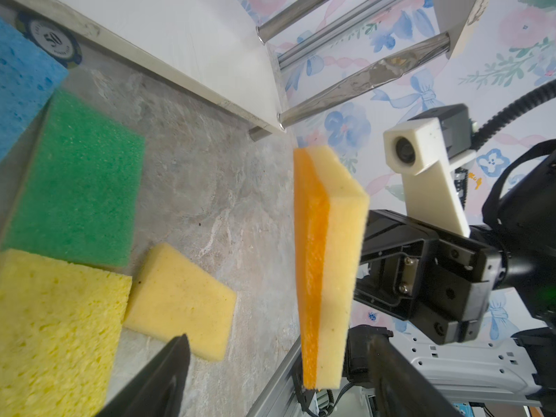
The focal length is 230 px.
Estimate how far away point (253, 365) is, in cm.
31.9
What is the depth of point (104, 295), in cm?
16.9
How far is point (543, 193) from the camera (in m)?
0.167
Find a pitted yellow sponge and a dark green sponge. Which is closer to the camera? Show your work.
Pitted yellow sponge: at (32, 355), depth ~ 12.8 cm
Dark green sponge: at (72, 218), depth ~ 16.2 cm
Compare the depths: 12.8 < 16.2
Closer: pitted yellow sponge
